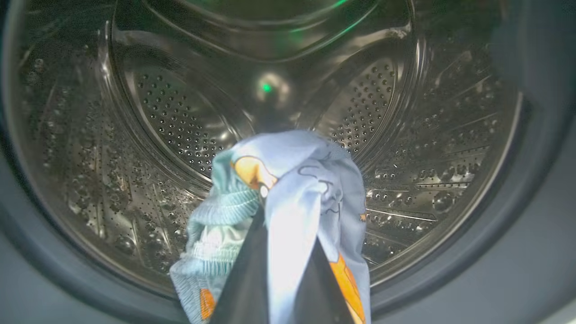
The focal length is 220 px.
In this photo, of point <60, 278> and point <120, 12>, the one closer to the camera is point <60, 278>.
In this photo, of point <388, 312> and point <291, 119>, the one closer to the camera is point <388, 312>.
In this photo, of point <272, 115> and point <146, 14>, the one closer to the camera is point <146, 14>.
Point <113, 15> sits 23.2 cm from the camera.
A straight line from point <272, 115> to point <120, 12> would be 22.8 cm long.
Between point <113, 15> and point <388, 312>, the distance is 39.8 cm.
